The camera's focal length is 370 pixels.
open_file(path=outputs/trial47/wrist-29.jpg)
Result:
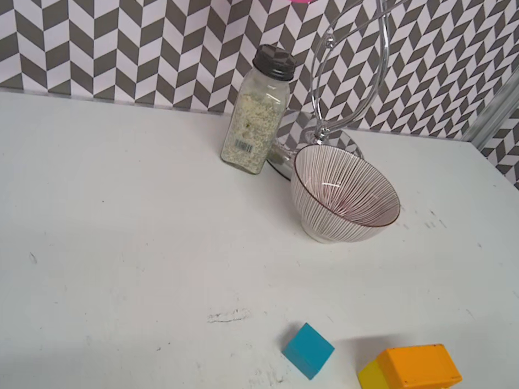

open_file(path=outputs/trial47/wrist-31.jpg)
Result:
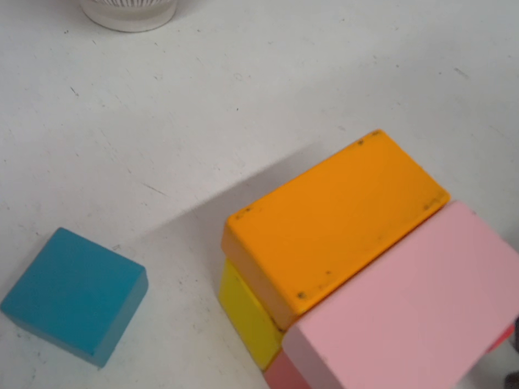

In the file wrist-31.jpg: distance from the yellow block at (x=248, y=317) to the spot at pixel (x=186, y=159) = 0.074 metres
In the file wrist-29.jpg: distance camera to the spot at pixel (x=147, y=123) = 0.440 metres
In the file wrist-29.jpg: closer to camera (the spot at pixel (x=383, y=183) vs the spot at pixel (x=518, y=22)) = the spot at pixel (x=383, y=183)
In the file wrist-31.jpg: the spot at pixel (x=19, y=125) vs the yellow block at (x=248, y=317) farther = the spot at pixel (x=19, y=125)
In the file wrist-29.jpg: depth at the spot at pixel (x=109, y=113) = 0.429 metres
